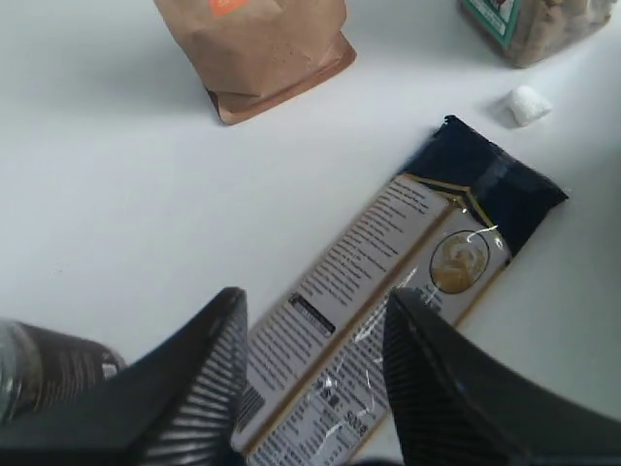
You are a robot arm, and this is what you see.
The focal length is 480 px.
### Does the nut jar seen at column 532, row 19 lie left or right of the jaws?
Hmm, right.

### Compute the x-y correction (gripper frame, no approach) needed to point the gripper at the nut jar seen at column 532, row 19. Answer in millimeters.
Move the gripper 157 mm right and 82 mm up.

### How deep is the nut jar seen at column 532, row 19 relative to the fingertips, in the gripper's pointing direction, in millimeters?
Roughly 261 mm.

